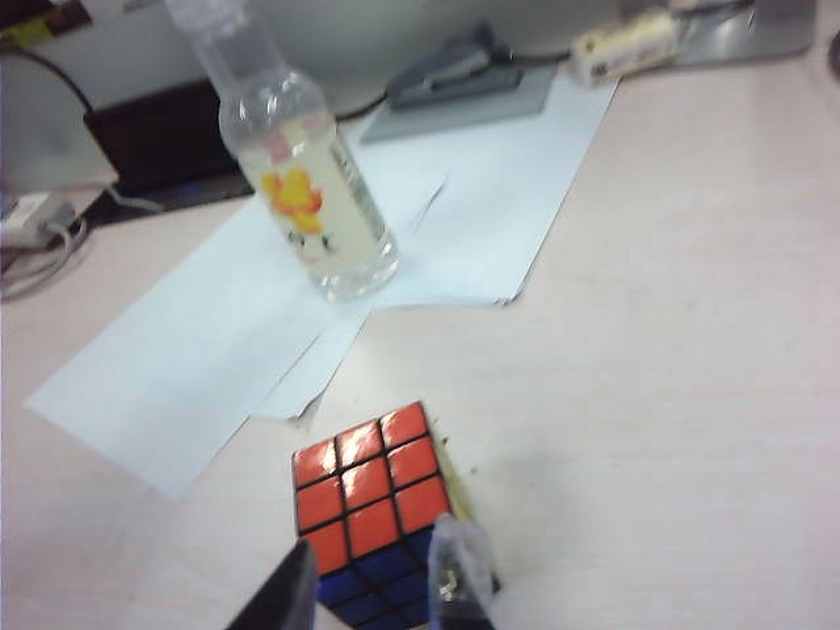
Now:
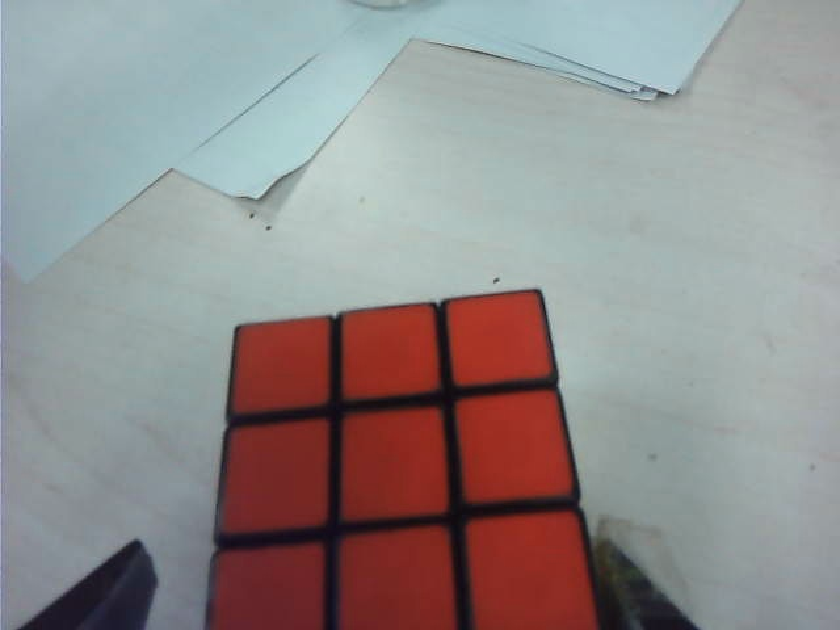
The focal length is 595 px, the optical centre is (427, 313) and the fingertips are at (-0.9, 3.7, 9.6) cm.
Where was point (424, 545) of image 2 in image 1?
[381, 507]
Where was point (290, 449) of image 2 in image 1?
[322, 491]
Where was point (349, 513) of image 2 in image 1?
[350, 506]
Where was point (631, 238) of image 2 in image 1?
[501, 379]
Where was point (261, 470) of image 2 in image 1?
[312, 502]
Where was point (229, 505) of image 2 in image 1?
[301, 519]
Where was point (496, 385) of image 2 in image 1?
[403, 442]
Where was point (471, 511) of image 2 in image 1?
[398, 489]
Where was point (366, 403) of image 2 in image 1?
[351, 465]
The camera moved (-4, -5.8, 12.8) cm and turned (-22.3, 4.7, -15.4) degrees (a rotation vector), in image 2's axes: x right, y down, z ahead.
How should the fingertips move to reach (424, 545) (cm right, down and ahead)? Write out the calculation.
In image 1: (381, 507)
Lens distortion: small
With the camera's turn undone = (381, 507) rotated by (22.3, -4.7, 15.4) degrees = (317, 247)
Shift in y = 247 - 545 = -298 px
Pixels from centre = 247 - 313 = -66 px
Depth = (focal length · move down - pixels from centre · move ahead) / shift = (595 · (-5.8) - (-66) · 12.8) / (-298) = (-3451 - (-844.8)) / (-298) = -2606.2 / (-298) = 8.7 cm
Right of the camera = (x - centre x) · depth / focal length = (424 - 427) · 8.7 / 595 = 0.0 cm
Down from the camera = (y - centre y) · depth / focal length = (545 - 313) · 8.7 / 595 = 3.4 cm
Offset = (right, down, depth) - fingertips = (0.0, 3.4, 8.7) - (-0.9, 3.7, 9.6) = (0.9, -0.3, -0.9) cm
If I closed now, would that point be between the fingertips? yes
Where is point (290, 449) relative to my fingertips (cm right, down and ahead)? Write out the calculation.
In image 1: (322, 491)
Lens distortion: small
With the camera's turn undone = (322, 491) rotated by (22.3, -4.7, 15.4) degrees = (262, 218)
Shift in y = 218 - 449 = -231 px
Pixels from centre = 218 - 313 = -95 px
Depth = (focal length · move down - pixels from centre · move ahead) / shift = (595 · (-5.8) - (-95) · 12.8) / (-231) = (-3451 - (-1216)) / (-231) = -2235 / (-231) = 9.7 cm
Right of the camera = (x - centre x) · depth / focal length = (290 - 427) · 9.7 / 595 = -2.2 cm
Down from the camera = (y - centre y) · depth / focal length = (449 - 313) · 9.7 / 595 = 2.2 cm
Offset = (right, down, depth) - fingertips = (-2.2, 2.2, 9.7) - (-0.9, 3.7, 9.6) = (-1.3, -1.5, 0.1) cm
If I closed now, would that point be between the fingertips? maybe
